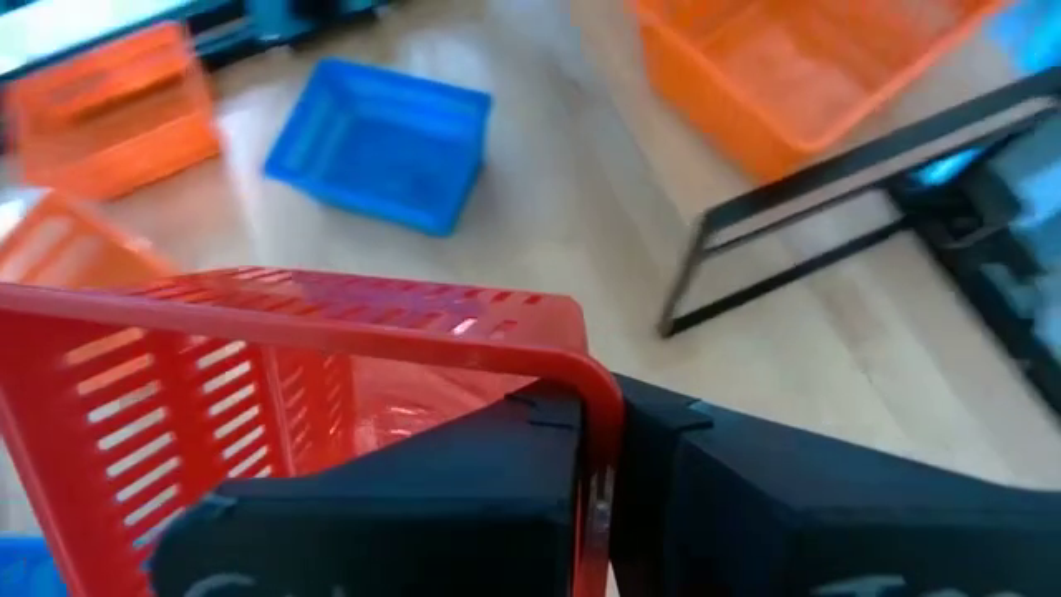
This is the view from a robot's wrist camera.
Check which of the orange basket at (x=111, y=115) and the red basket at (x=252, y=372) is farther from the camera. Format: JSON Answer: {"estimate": "orange basket"}
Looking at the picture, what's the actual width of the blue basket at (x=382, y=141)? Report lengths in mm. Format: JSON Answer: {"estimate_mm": 156}
